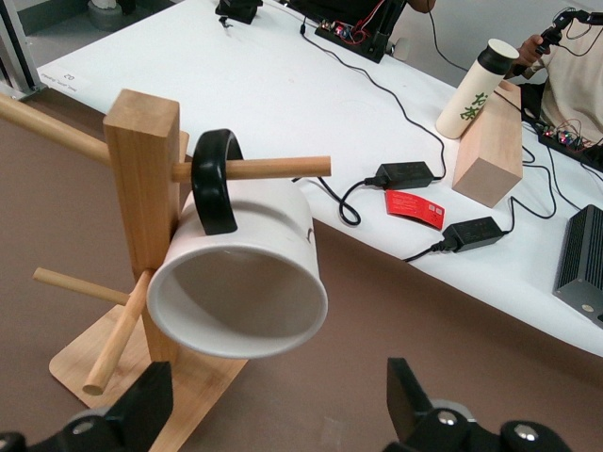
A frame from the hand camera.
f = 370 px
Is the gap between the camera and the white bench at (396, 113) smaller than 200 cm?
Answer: Yes.
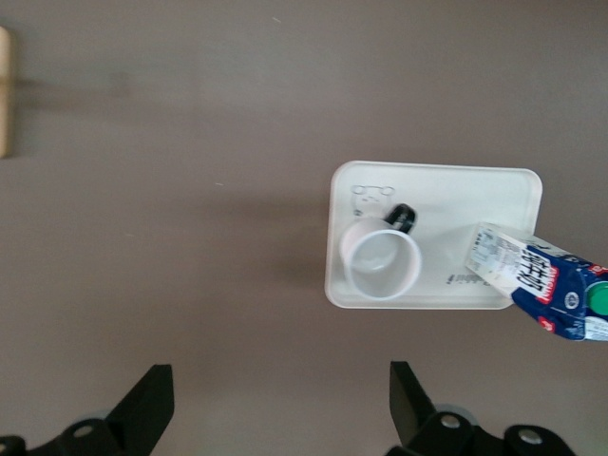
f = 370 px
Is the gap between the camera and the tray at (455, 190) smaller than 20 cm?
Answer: No.
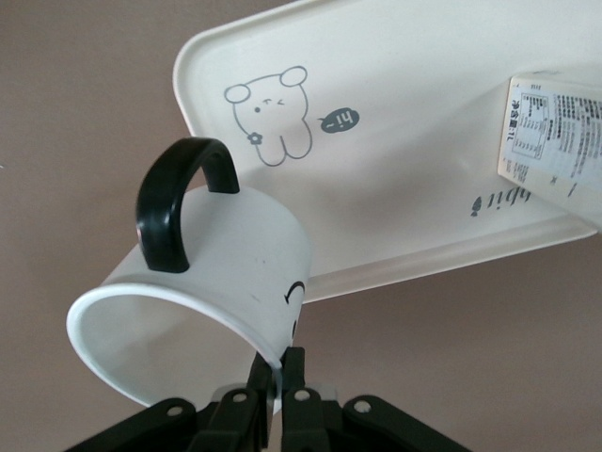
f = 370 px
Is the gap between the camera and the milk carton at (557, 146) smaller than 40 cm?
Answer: Yes.
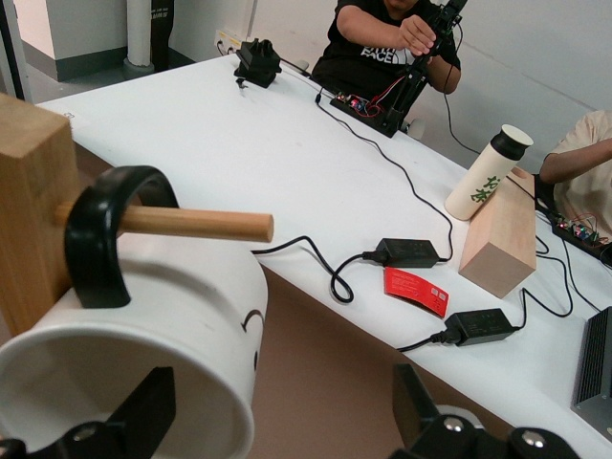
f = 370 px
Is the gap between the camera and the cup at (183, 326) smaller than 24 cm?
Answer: Yes.
